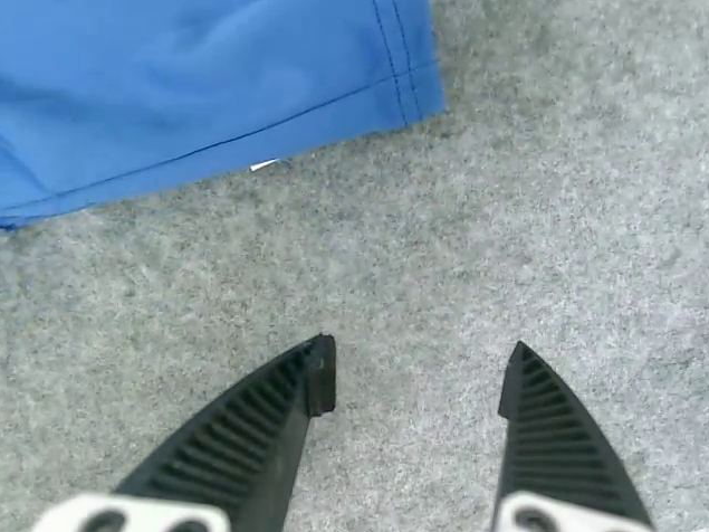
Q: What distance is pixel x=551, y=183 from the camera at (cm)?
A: 22.0
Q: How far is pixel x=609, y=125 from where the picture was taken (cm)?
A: 21.7
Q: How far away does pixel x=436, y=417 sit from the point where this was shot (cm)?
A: 23.8
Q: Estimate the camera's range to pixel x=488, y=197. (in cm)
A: 21.9
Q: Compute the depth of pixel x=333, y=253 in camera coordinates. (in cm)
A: 21.8
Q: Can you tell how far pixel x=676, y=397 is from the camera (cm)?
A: 24.6
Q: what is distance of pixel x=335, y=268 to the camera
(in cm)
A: 22.0
